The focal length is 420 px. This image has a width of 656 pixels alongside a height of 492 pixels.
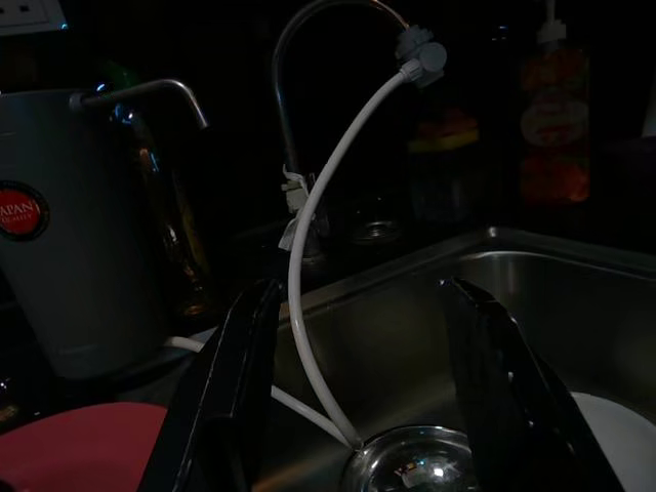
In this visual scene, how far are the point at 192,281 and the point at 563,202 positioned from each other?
18.60 inches

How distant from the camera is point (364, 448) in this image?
39.5 centimetres

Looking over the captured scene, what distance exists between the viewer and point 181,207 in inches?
16.28

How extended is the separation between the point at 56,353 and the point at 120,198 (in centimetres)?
14.0

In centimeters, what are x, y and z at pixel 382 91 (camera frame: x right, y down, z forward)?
(4.8, -14.5, 39.9)

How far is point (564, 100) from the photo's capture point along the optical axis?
50.6 centimetres

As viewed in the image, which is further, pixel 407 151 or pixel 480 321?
pixel 407 151

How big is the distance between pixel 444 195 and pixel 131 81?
392mm

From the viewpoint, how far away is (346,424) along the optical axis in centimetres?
32.3

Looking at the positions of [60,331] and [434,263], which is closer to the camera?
[60,331]

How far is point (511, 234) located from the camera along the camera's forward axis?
547 mm

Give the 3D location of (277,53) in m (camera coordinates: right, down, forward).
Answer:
(-0.058, -0.196, 0.431)

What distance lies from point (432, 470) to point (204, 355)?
1.275 feet

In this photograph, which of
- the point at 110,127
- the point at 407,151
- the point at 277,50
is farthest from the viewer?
the point at 407,151

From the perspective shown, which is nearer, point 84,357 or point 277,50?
point 84,357

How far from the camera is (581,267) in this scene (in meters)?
0.453

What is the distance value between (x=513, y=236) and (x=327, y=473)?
1.197 feet

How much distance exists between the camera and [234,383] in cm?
6.8

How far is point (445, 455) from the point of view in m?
0.398

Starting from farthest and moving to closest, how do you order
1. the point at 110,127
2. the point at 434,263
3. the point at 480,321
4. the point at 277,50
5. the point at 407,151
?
the point at 407,151, the point at 434,263, the point at 277,50, the point at 110,127, the point at 480,321

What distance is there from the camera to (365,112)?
396 mm

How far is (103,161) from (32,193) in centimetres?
5.5

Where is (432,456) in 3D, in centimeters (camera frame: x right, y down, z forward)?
(9.5, 20.7, 39.9)
